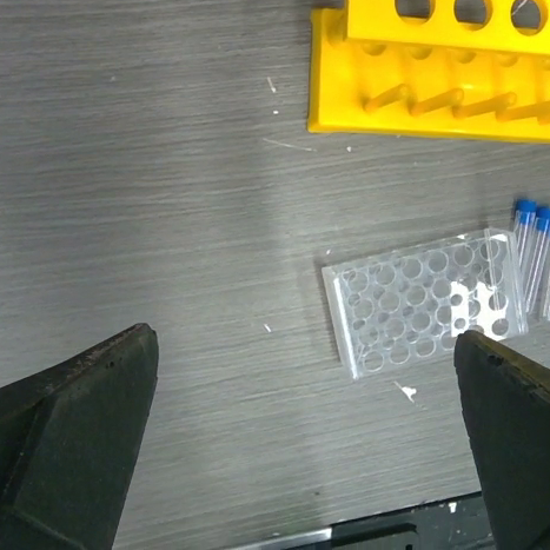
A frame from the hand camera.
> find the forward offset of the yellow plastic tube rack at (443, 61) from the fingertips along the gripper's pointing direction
0.243 metres
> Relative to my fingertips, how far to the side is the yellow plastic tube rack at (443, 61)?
Right 0.090 metres
